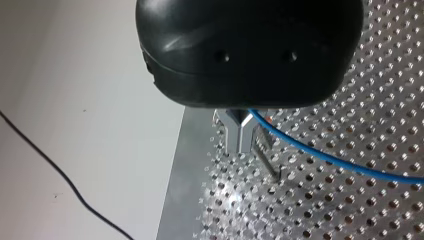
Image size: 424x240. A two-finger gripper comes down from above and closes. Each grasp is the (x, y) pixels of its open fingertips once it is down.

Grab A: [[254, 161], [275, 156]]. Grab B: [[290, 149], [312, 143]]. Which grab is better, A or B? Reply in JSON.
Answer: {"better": "A", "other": "misses"}

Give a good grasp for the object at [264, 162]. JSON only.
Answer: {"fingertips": [[252, 168], [277, 155]]}

